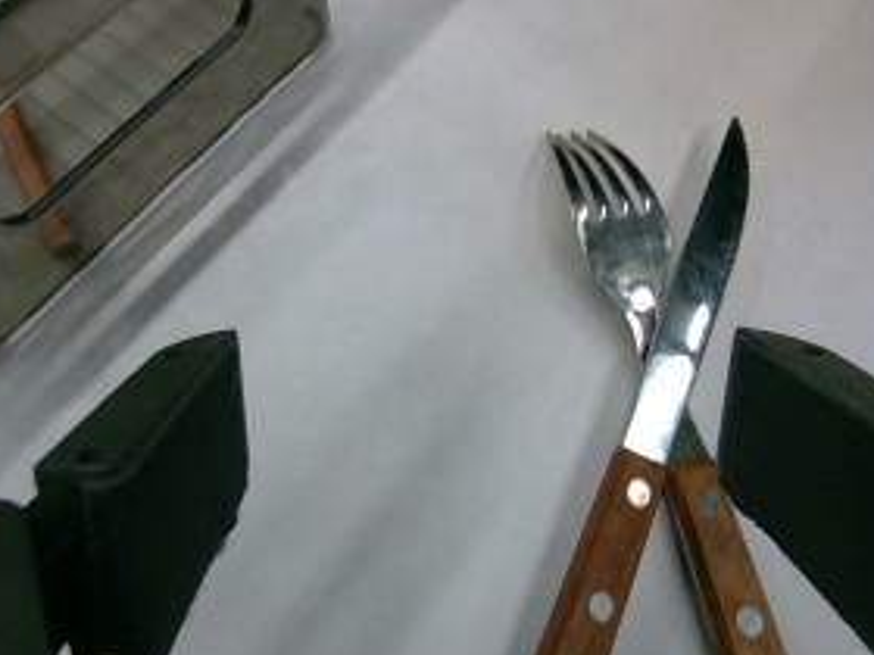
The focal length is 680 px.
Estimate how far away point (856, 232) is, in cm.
20.3
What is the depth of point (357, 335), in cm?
18.3
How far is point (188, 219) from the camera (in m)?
0.19
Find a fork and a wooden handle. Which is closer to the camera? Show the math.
Fork: at (622, 223), depth ≈ 18.1 cm
Wooden handle: at (575, 647), depth ≈ 15.0 cm
Depths: 15.0 < 18.1
Closer: wooden handle
